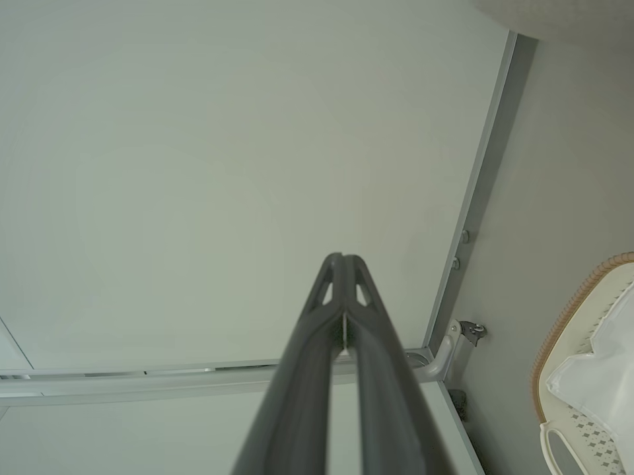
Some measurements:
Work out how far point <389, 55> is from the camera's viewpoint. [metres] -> 0.606 m
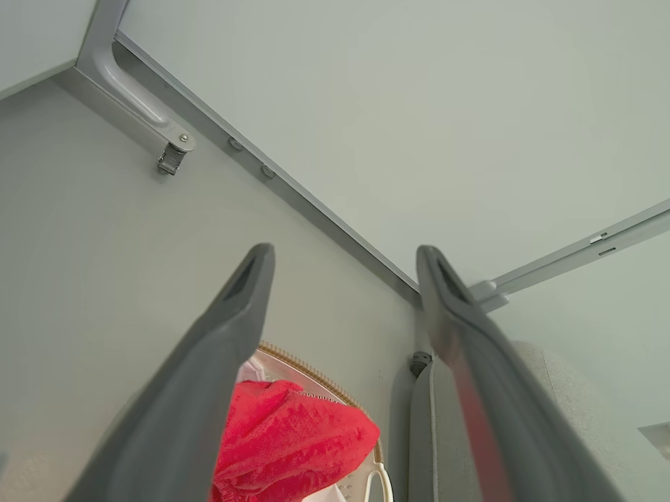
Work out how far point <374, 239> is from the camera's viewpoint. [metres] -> 0.860 m
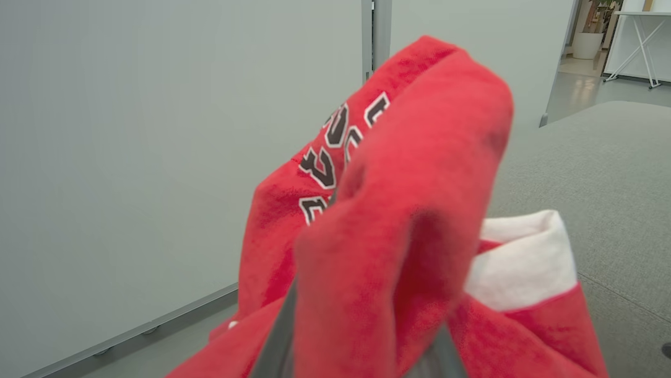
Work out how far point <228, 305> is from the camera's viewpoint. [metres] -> 0.753 m
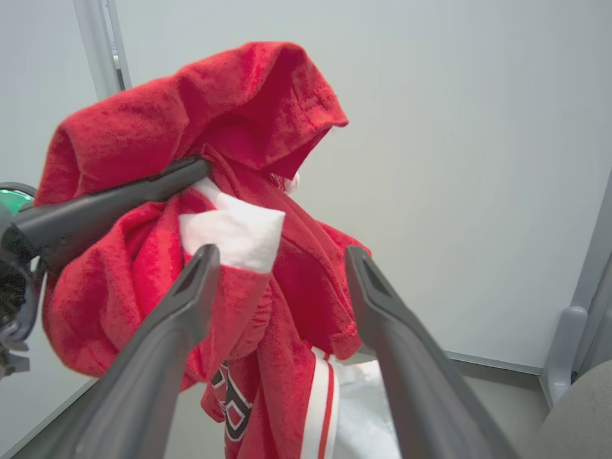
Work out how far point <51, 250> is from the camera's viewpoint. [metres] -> 0.116 m
